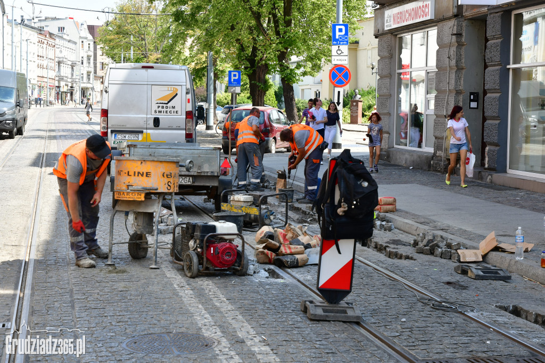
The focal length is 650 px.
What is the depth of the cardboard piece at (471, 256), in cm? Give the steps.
Edges: (458, 253), (481, 253)
True size ≈ 28.3 cm
Size in pixels = 481 - 458 = 23 px
Distance = focal length * true size / size in pixels = 650 * 28.3 / 23 = 799.8 cm
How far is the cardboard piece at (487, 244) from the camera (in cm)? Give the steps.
Edges: (494, 231), (482, 255)
True size ≈ 33.0 cm
Size in pixels = sqrt((494 - 482)^2 + (255 - 231)^2) = 27 px
Distance = focal length * true size / size in pixels = 650 * 33.0 / 27 = 794.4 cm
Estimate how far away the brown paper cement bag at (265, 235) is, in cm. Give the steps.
Edges: (255, 236), (273, 236)
True size ≈ 24.3 cm
Size in pixels = 273 - 255 = 18 px
Distance = focal length * true size / size in pixels = 650 * 24.3 / 18 = 877.5 cm
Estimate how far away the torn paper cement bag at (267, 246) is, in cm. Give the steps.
Edges: (257, 243), (280, 247)
True size ≈ 28.2 cm
Size in pixels = sqrt((280 - 257)^2 + (247 - 243)^2) = 23 px
Distance = focal length * true size / size in pixels = 650 * 28.2 / 23 = 797.0 cm
